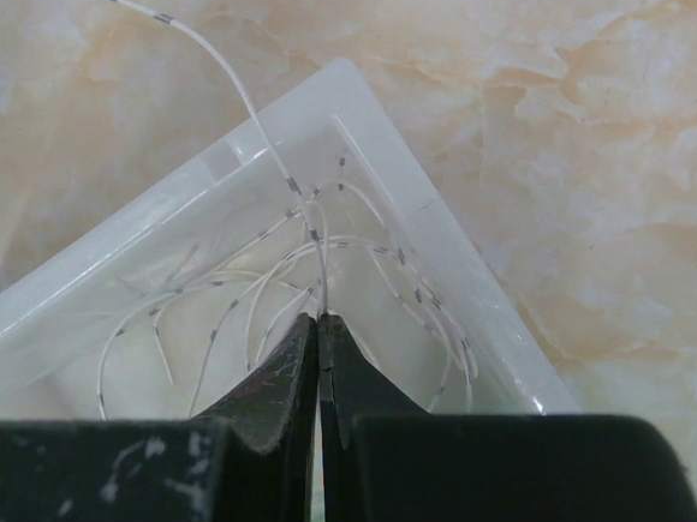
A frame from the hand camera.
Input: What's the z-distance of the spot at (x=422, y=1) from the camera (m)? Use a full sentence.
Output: The spot at (x=422, y=1) sits 0.184 metres from the camera.
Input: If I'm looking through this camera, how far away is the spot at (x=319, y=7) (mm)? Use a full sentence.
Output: The spot at (x=319, y=7) lies at roughly 187 millimetres from the camera.
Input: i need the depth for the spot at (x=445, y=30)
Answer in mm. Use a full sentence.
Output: The camera sees the spot at (x=445, y=30) at a depth of 183 millimetres.
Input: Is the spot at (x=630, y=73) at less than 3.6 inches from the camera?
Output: No
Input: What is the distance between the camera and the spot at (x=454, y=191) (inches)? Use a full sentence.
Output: In this image, the depth of the spot at (x=454, y=191) is roughly 7.3 inches.
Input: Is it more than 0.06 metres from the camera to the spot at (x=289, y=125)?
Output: Yes
